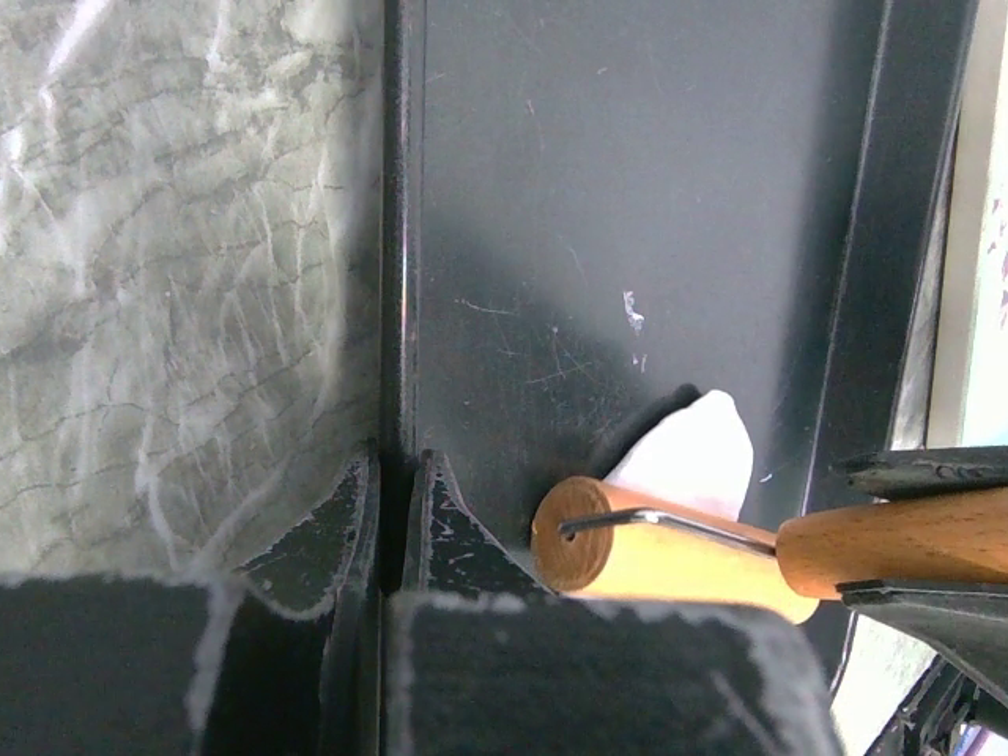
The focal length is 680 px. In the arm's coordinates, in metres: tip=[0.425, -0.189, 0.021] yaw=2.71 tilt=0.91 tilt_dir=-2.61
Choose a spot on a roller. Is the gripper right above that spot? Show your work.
Roller: pixel (668, 555)
Going straight down, the gripper lands at: (384, 451)
Offset right in the image ≈ 0.064 m
Offset up in the image ≈ -0.030 m
Image right, in the arm's axes = (cos(yaw), sin(yaw)) = (cos(2.71), sin(2.71)) = (-0.908, 0.418)
Image up, in the arm's axes = (-sin(yaw), cos(yaw)) = (-0.418, -0.908)
Move = offset right × image right + offset up × image up = 0.064 × (-0.908, 0.418) + (-0.030) × (-0.418, -0.908) = (-0.046, 0.054) m
Goal = tip + move = (0.425, -0.189) + (-0.046, 0.054) = (0.379, -0.135) m
Length of the move = √((-0.046)² + 0.054²) = 0.071 m
Lined up (within 0.02 m)? 0.071 ≥ 0.02, so no
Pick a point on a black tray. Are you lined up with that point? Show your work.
Black tray: pixel (652, 189)
Going straight down, the gripper lands at: (384, 451)
Offset right in the image ≈ 0.087 m
Offset up in the image ≈ 0.063 m
Image right, in the arm's axes = (cos(yaw), sin(yaw)) = (cos(2.71), sin(2.71)) = (-0.908, 0.418)
Image up, in the arm's axes = (-sin(yaw), cos(yaw)) = (-0.418, -0.908)
Move = offset right × image right + offset up × image up = 0.087 × (-0.908, 0.418) + 0.063 × (-0.418, -0.908) = (-0.105, -0.021) m
Goal = tip + move = (0.425, -0.189) + (-0.105, -0.021) = (0.320, -0.210) m
Length of the move = √((-0.105)² + (-0.021)²) = 0.107 m
Lined up (within 0.02 m)? 0.107 ≥ 0.02, so no
